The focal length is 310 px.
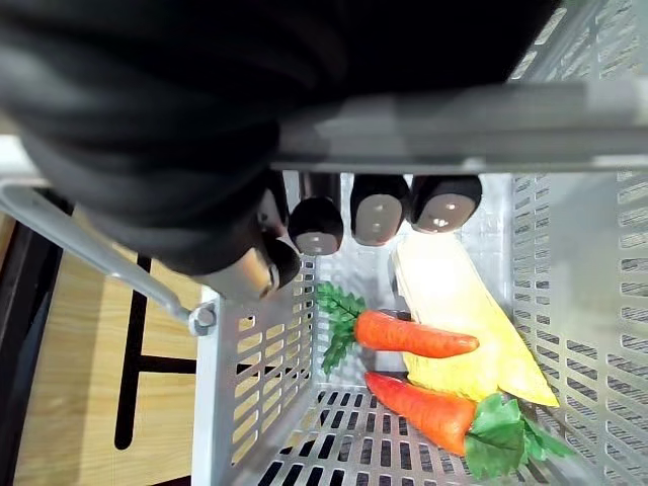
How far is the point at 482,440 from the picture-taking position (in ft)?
0.71

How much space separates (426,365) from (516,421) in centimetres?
7.5

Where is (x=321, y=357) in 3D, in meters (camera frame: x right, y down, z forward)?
(0.006, 0.113, 0.335)

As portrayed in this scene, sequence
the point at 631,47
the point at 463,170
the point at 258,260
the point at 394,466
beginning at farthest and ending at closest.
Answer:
1. the point at 394,466
2. the point at 631,47
3. the point at 258,260
4. the point at 463,170

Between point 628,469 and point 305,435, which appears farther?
point 305,435

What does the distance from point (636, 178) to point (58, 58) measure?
24.6 centimetres

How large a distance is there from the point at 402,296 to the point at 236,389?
0.19 m

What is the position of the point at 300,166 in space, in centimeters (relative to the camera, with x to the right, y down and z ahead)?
(-0.3, -1.8, 6.3)

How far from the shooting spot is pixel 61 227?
0.13 m

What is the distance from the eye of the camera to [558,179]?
0.762 ft

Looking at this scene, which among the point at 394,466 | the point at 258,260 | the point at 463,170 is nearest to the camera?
the point at 463,170

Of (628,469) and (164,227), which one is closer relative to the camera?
(164,227)

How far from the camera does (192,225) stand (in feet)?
0.21

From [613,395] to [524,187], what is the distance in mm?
176

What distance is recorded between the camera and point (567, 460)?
0.674 feet

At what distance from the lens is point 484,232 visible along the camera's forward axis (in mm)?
308

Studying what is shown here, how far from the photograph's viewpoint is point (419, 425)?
24.5 centimetres

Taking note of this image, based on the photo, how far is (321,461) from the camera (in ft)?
0.71

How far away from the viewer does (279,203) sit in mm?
99

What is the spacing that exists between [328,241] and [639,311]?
0.19 metres

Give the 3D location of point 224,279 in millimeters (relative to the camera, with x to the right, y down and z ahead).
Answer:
(-26, 7, 87)

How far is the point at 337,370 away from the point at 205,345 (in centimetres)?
18.5

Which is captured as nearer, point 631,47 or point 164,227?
point 164,227
